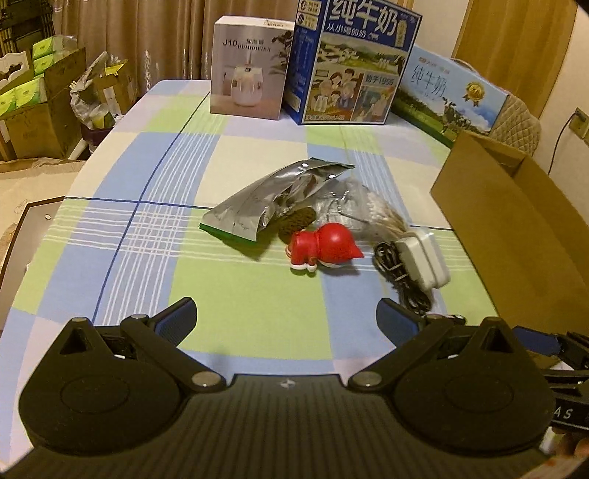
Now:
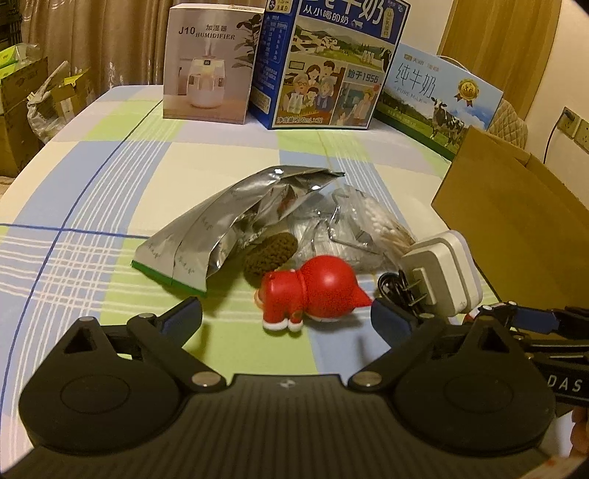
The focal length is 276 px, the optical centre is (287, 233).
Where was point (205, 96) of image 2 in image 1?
[246, 96]
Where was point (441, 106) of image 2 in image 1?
[450, 105]
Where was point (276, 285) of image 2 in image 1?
[300, 240]
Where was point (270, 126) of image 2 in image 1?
[300, 122]
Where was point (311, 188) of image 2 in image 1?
[328, 176]
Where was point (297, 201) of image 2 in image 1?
[318, 185]
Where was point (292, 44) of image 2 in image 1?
[317, 56]
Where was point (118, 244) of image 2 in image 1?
[187, 212]
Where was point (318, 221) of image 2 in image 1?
[332, 200]
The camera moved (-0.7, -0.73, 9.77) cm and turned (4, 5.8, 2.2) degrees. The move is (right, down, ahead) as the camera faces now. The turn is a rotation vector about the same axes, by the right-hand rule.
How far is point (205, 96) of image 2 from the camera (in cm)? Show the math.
Same point in image 1: (246, 96)
Lens distortion: too large to triangulate
Depth by eye ≈ 36.3 cm
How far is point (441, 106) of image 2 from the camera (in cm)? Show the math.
Same point in image 1: (450, 105)
Lens distortion: too large to triangulate
Depth by eye ≈ 47.4 cm
